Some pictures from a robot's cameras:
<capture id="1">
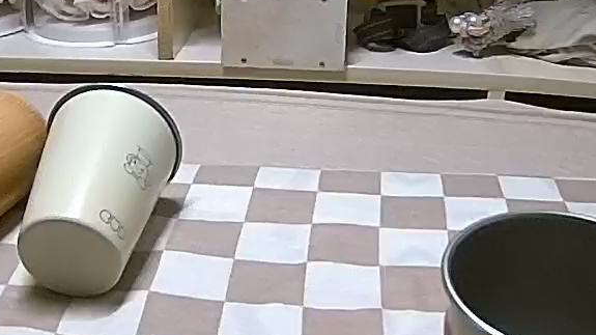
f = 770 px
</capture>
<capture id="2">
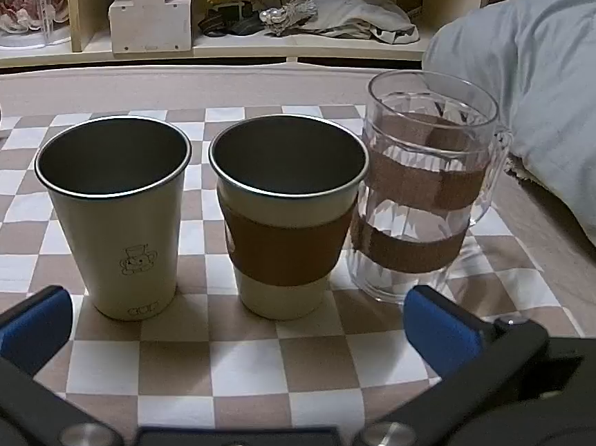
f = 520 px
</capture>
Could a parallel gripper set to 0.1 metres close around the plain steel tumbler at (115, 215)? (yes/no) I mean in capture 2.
Yes.
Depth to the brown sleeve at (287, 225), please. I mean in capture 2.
0.249 metres.
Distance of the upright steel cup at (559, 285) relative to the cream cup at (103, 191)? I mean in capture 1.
0.226 metres.
